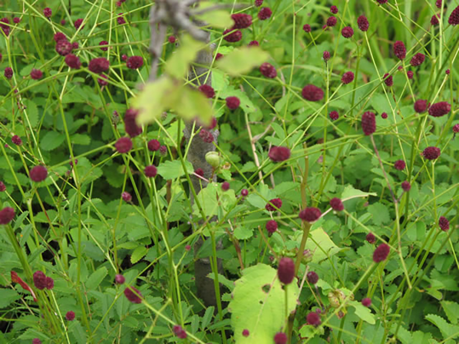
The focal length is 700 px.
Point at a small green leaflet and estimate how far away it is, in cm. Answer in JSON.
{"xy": [242, 60], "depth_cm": 42.4}
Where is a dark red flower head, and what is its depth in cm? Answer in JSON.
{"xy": [132, 123], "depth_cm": 52.1}
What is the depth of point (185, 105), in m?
0.41
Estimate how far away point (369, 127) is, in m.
0.58
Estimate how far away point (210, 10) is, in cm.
44.7
